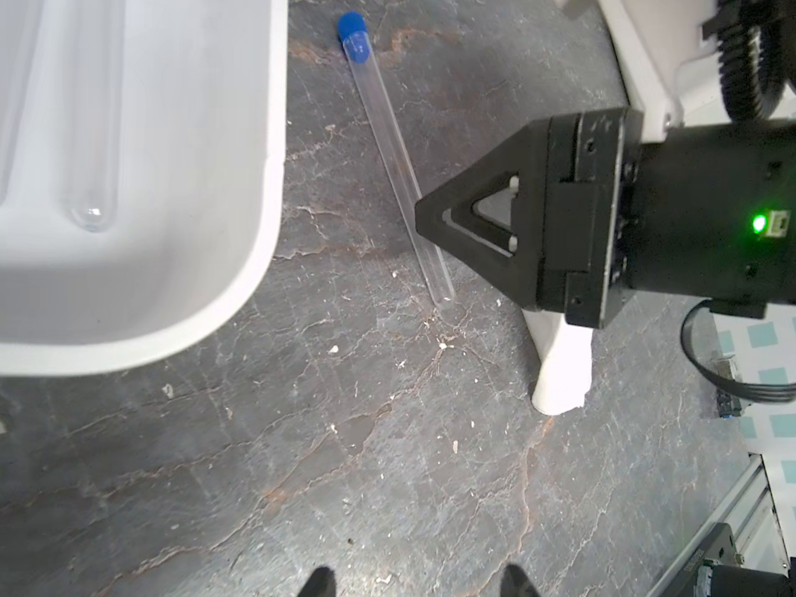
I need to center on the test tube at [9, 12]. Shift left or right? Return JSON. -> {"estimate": "left"}
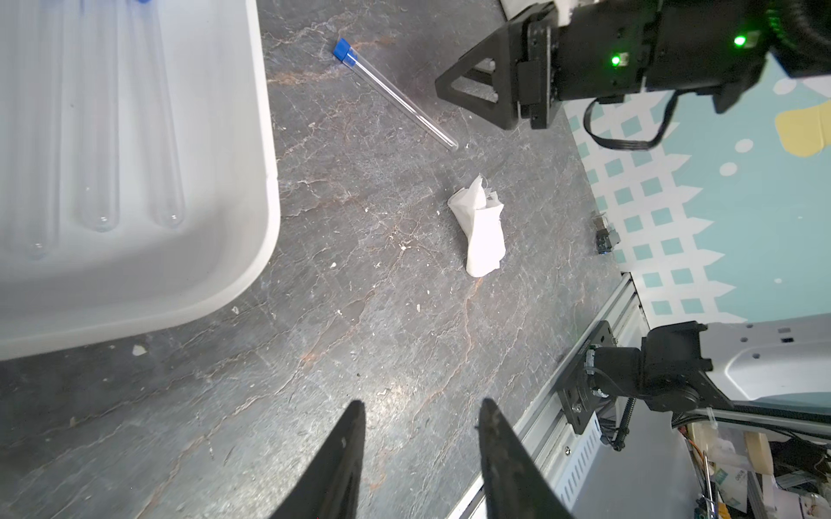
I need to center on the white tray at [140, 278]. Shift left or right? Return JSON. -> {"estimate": "left"}
